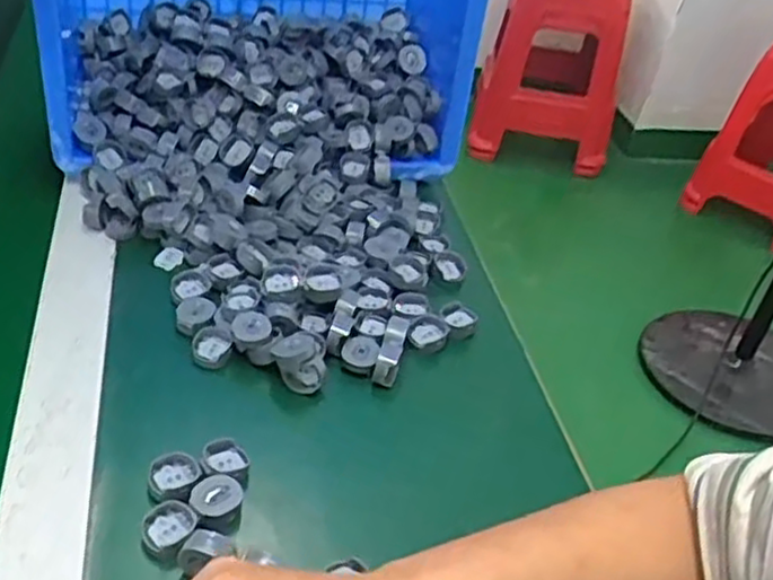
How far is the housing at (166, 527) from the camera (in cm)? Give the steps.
Endpoints: (185, 503), (148, 555)
True size ≈ 3.4 cm
Size in pixels = √((185 − 148)² + (555 − 503)²) = 64 px
Focal length ≈ 800 px
Depth = focal length × true size ÷ size in pixels = 800 × 3.4 ÷ 64 = 42.5 cm
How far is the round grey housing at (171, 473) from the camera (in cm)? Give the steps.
Endpoints: (148, 475), (202, 475)
True size ≈ 3.1 cm
Size in pixels = 202 − 148 = 54 px
Depth = focal length × true size ÷ size in pixels = 800 × 3.1 ÷ 54 = 45.9 cm
